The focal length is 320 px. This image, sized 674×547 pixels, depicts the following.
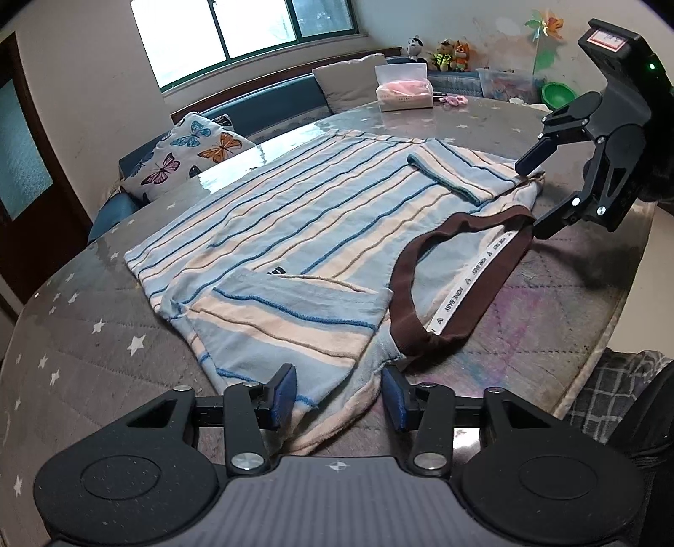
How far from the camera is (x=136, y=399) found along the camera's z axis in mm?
202

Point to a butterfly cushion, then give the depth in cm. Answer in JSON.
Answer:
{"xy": [189, 155], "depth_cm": 134.5}

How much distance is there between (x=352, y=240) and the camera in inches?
10.64

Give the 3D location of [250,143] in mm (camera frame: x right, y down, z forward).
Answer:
(-473, -829, 1502)

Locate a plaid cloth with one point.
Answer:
(619, 391)

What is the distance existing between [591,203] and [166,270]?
0.403 m

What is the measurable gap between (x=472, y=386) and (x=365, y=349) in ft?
0.215

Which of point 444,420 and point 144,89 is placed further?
point 144,89

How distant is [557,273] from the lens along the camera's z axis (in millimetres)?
194

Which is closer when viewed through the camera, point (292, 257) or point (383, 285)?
point (383, 285)

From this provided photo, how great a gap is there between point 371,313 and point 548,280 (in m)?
0.134

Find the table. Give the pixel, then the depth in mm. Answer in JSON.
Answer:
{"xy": [84, 361], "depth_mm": 249}

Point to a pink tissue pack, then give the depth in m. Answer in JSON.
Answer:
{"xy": [404, 90], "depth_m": 0.567}

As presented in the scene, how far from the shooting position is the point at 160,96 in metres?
1.420

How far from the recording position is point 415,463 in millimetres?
61

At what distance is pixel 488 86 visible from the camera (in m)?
1.513

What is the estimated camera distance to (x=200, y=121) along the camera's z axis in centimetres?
141.1

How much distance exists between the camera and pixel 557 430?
0.062 m

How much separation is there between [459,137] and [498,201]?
0.220 metres

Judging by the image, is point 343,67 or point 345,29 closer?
point 343,67

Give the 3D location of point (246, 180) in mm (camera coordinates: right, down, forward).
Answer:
(-146, -185, 462)
